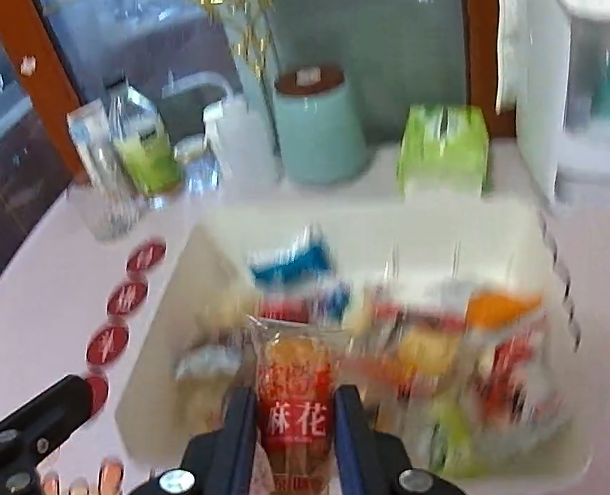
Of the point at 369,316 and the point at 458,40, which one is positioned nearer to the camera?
the point at 369,316

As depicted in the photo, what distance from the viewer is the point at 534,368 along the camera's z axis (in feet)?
0.873

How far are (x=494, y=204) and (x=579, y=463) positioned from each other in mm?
225

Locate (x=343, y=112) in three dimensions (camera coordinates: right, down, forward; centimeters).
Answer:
(4.6, -16.0, 49.8)

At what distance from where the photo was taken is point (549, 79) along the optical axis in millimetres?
352

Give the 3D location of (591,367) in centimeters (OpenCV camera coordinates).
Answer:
(24.9, 9.8, 30.7)

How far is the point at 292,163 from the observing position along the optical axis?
21.62 inches

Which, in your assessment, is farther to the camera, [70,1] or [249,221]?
[70,1]

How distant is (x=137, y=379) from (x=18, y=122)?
1.573m

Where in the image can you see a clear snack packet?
[296, 357]

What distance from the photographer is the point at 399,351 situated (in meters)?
0.311

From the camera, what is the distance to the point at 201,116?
631mm

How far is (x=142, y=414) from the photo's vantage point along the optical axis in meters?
0.294

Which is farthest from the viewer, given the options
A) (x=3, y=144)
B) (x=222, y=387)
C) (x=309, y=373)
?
(x=3, y=144)

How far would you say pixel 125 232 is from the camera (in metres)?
0.580

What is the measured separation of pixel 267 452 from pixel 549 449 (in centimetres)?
21.6

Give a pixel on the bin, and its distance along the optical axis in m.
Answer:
[157,364], 0.323 m

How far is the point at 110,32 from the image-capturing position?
1.772 ft

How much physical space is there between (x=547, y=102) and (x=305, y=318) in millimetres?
320
